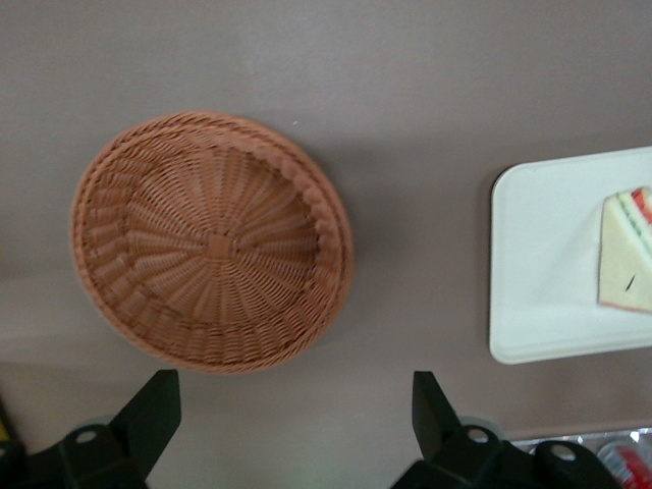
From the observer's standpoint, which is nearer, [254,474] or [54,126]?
[54,126]

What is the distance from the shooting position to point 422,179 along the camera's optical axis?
44.4 centimetres

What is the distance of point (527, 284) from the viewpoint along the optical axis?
19.43 inches

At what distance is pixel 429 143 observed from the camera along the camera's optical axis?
430 millimetres

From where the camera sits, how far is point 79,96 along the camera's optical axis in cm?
40.3

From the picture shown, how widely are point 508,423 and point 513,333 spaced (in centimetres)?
15.7

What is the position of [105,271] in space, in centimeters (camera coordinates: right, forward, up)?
(-24.6, 43.3, -2.4)

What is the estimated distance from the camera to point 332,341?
518mm

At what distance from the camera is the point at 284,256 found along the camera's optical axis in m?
0.457

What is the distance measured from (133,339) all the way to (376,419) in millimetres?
345

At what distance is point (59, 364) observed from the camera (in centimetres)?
52.0

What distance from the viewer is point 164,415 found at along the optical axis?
0.442 ft

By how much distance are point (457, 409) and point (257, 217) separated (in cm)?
39.5

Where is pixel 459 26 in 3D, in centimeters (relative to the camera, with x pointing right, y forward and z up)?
(13.0, 39.0, 22.1)

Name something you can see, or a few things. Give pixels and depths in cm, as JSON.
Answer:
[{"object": "pale wedge", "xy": [626, 255], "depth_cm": 48.2}, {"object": "tray", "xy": [541, 255], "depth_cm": 47.9}, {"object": "basket", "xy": [213, 245], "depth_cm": 45.1}]

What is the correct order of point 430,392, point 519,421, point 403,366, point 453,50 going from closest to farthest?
point 430,392 → point 453,50 → point 403,366 → point 519,421

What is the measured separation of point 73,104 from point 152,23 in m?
0.118

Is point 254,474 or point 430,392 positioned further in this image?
point 254,474
